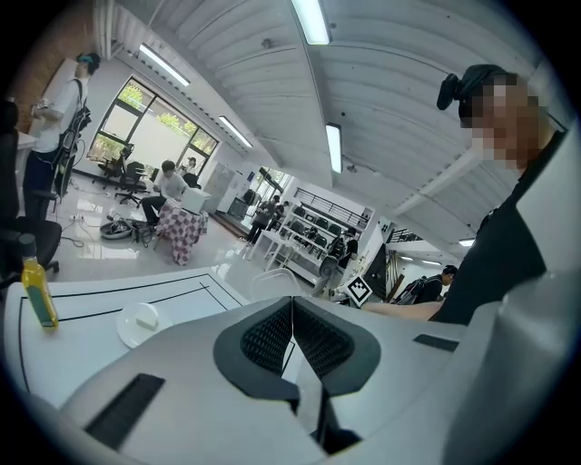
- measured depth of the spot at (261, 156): 4.76 meters
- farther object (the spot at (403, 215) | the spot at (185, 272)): the spot at (403, 215)
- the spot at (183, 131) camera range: 3.09 meters
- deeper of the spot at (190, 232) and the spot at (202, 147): the spot at (202, 147)
